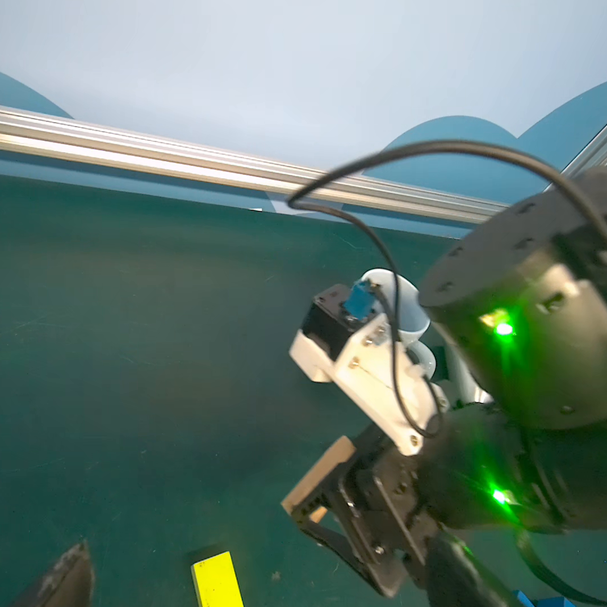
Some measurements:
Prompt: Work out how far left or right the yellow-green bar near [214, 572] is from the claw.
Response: Left by 31 mm

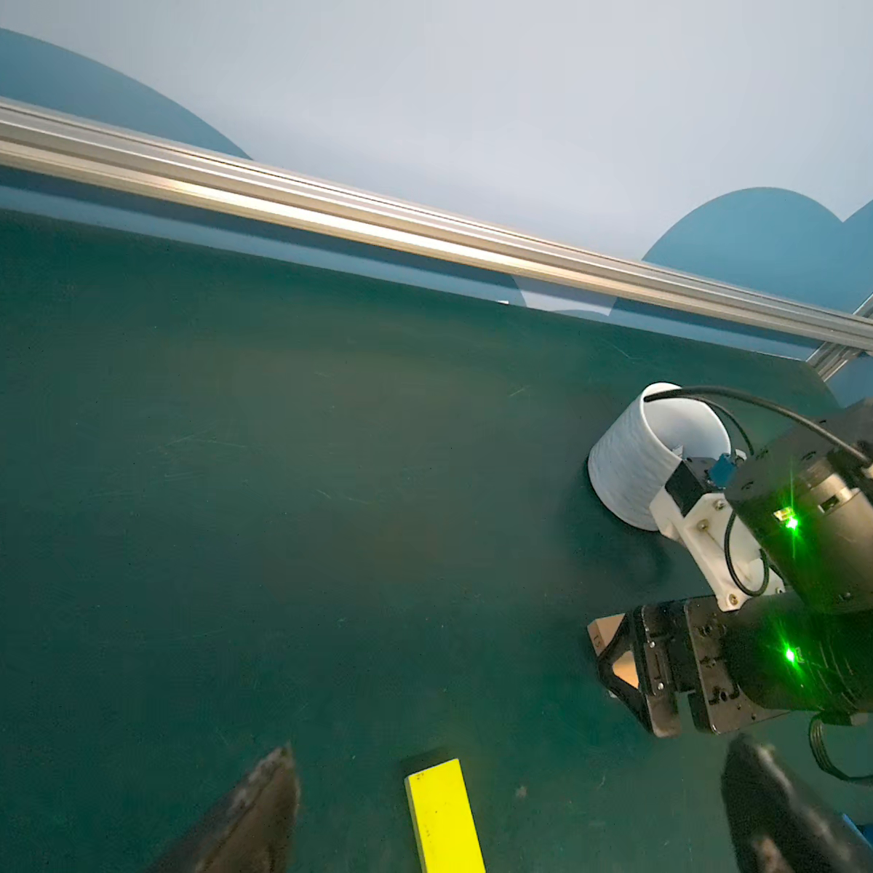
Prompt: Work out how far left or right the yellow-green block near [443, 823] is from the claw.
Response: Left by 33 mm

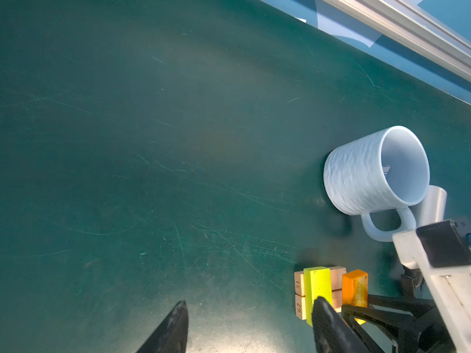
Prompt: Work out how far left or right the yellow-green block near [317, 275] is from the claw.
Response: Right by 83 mm

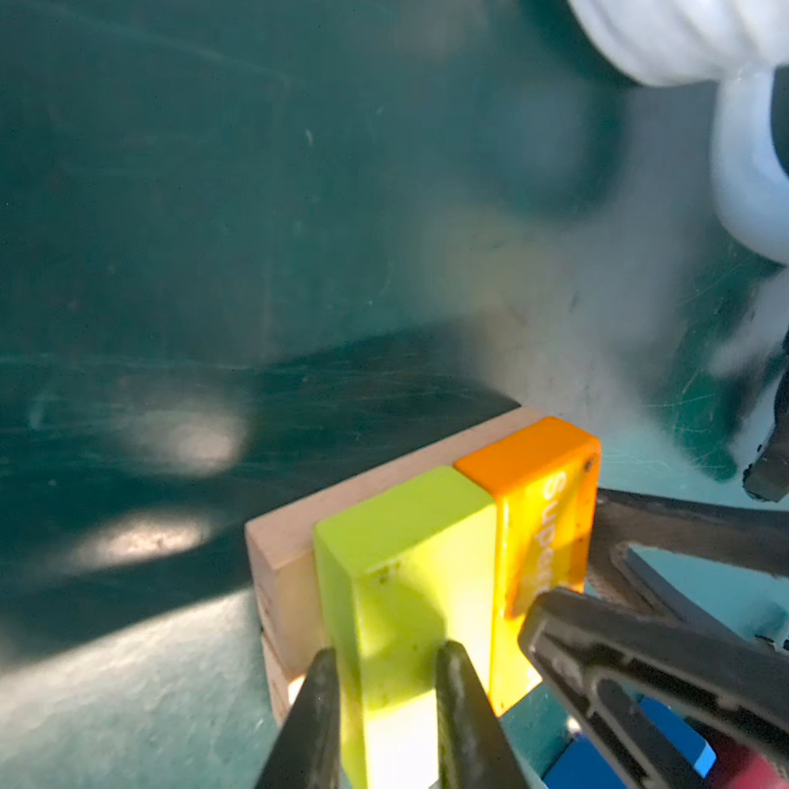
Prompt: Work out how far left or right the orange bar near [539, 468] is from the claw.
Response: Right by 31 mm

